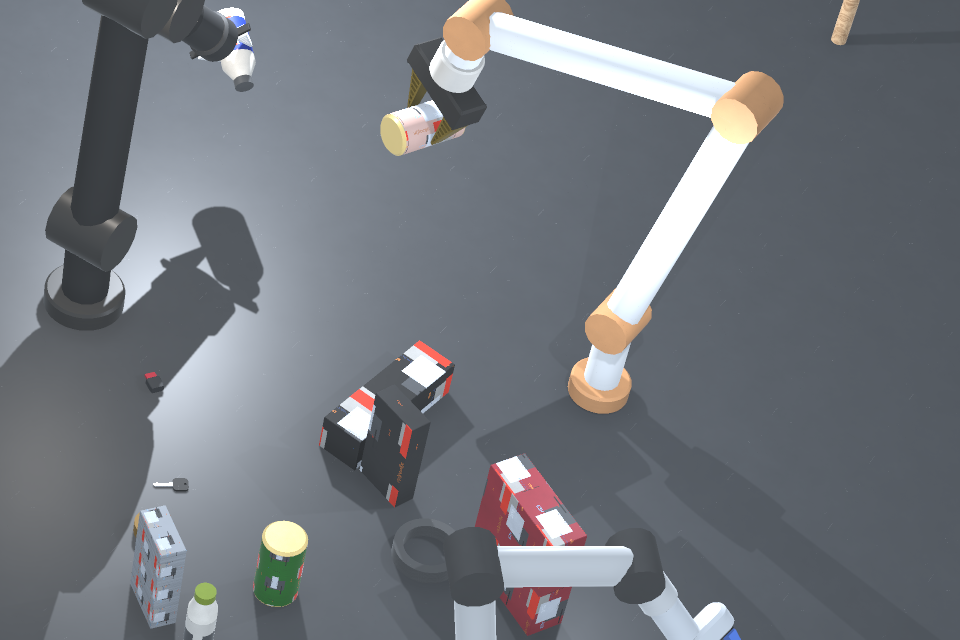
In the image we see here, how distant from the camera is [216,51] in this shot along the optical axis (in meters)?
4.559

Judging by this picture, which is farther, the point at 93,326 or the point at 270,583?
the point at 93,326

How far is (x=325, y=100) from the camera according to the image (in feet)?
16.488

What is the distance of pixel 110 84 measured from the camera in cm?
425.7

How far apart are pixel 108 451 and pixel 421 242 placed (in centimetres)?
70.9

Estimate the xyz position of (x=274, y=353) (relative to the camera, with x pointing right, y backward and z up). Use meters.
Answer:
(-0.321, -4.586, -0.052)

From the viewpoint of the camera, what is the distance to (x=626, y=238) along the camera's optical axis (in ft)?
16.108

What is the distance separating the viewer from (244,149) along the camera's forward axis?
193.07 inches

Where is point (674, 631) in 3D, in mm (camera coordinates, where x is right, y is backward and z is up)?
(259, -3907, -415)

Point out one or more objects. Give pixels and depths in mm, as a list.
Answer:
- can (412, 128): 4477 mm
- box (394, 445): 4337 mm

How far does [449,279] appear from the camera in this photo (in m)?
4.769

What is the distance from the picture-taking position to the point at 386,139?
4509 mm

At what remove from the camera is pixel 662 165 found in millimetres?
5055

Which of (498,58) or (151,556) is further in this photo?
(498,58)

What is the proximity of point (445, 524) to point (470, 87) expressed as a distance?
0.656 meters

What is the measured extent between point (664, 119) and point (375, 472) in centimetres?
105.1

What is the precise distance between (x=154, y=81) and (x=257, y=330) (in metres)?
0.597

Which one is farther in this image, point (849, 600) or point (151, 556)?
point (849, 600)
